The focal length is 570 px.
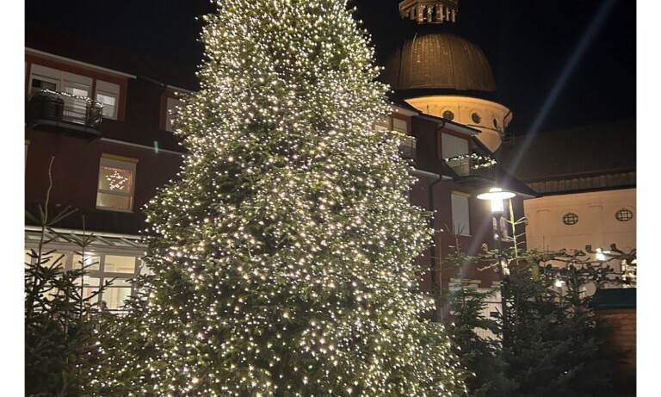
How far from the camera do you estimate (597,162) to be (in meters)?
51.4

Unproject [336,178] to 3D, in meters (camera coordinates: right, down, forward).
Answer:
(0.08, -0.29, 8.31)

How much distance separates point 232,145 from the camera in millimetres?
8195

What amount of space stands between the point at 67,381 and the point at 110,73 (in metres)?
13.9

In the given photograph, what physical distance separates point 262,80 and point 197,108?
1258mm

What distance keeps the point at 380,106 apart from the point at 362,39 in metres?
1.28

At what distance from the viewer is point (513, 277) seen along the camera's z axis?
1374cm

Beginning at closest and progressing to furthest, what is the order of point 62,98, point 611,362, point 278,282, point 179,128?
point 278,282, point 179,128, point 611,362, point 62,98

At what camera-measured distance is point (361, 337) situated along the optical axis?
7.79 meters

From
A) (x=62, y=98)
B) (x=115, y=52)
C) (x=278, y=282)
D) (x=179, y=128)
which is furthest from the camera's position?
(x=115, y=52)

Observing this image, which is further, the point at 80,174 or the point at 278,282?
the point at 80,174

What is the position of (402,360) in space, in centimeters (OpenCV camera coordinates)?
(98, 221, 777)

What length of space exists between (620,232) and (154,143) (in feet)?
121

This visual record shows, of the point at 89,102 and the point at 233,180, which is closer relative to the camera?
the point at 233,180

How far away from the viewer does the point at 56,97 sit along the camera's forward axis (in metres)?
16.4

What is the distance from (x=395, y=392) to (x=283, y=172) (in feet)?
11.0

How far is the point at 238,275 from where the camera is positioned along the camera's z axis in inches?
292

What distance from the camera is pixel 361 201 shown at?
846 cm

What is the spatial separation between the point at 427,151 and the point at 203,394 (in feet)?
64.7

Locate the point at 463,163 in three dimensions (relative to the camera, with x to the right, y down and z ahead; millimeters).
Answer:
(5990, -1590, 25641)

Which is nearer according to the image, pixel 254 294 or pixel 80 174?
pixel 254 294

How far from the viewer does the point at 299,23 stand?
30.6ft

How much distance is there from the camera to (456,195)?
85.3ft
